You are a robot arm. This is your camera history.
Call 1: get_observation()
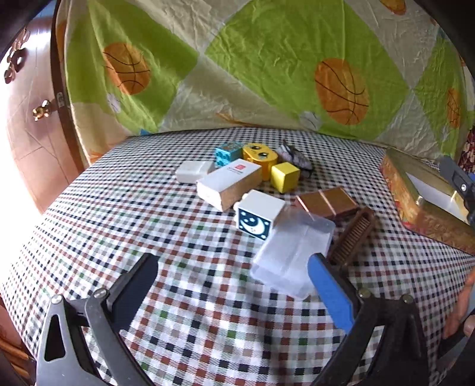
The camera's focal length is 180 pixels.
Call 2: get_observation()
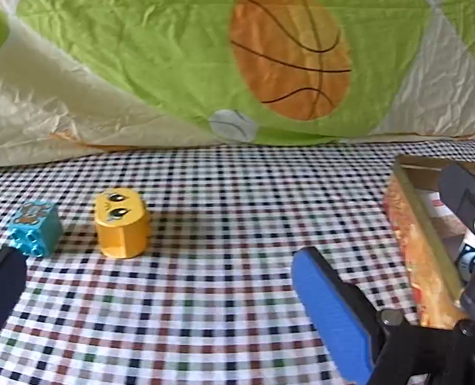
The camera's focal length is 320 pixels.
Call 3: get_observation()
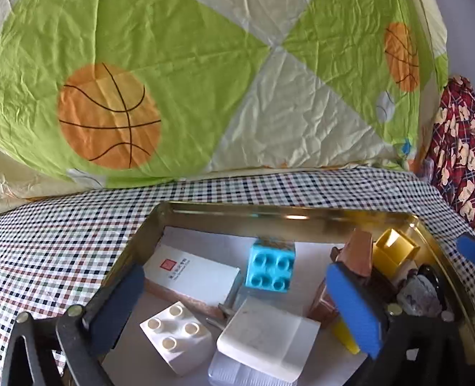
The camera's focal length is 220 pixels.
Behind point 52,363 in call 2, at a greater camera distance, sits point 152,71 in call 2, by 17.4 cm.
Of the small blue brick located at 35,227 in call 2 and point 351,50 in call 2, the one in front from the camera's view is the small blue brick located at 35,227 in call 2.
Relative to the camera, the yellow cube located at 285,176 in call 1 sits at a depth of 21.6 cm.
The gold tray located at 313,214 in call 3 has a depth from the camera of 20.4 cm.
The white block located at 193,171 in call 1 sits 24.1 cm from the camera.
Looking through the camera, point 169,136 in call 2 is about 39.6 cm away.
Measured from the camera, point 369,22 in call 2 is 33.8 cm away.
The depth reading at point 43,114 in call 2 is 32.5 cm.
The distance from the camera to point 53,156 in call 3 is 24.7 cm.
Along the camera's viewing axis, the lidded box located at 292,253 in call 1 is 13.7 cm out.
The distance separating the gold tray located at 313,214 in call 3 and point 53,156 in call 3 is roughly 36.7 cm.
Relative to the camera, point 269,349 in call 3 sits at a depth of 8.9 cm.
